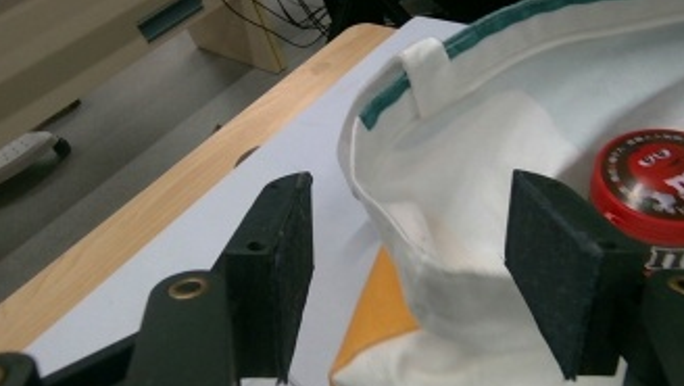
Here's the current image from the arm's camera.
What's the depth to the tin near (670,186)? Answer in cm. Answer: Its depth is about 20.2 cm.
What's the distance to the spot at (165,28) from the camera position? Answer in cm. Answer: Its depth is about 135.4 cm.
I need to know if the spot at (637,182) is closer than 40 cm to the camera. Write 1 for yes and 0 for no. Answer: 1
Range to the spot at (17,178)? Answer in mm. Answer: Approximately 1670 mm.
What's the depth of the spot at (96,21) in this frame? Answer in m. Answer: About 1.222 m.
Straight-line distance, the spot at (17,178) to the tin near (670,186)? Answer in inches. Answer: My estimate is 77.5 in.
